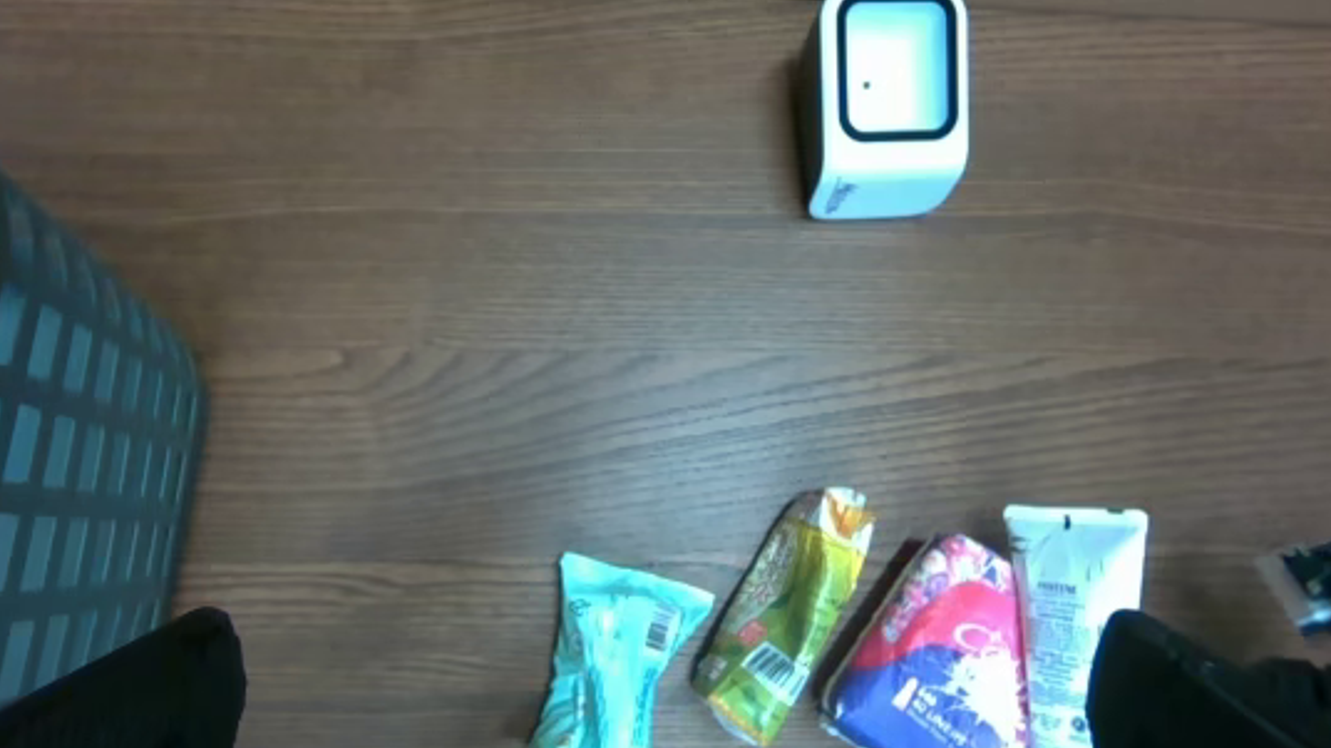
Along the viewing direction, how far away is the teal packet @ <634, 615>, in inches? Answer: The camera is 17.0 inches from the teal packet @ <634, 615>.
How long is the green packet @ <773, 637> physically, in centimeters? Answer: Roughly 13.7 centimeters at its longest.
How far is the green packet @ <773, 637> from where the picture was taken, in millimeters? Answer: Around 414 millimeters.
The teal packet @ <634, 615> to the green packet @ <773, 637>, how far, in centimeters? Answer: About 7.4 centimeters.
